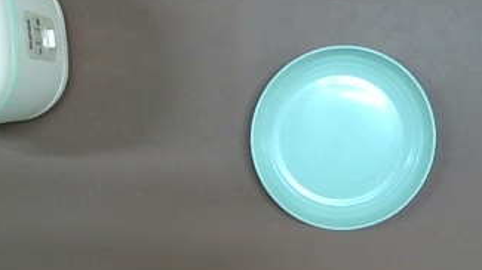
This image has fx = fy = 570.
**Which side of the image is free of the pale green plate at pixel column 343, row 135, right or left?
A. right
B. left**
B.

**The pale green plate at pixel column 343, row 135 would fall on which page of a book spread, left or right, if the image is printed as-is?
A. right
B. left**
A.

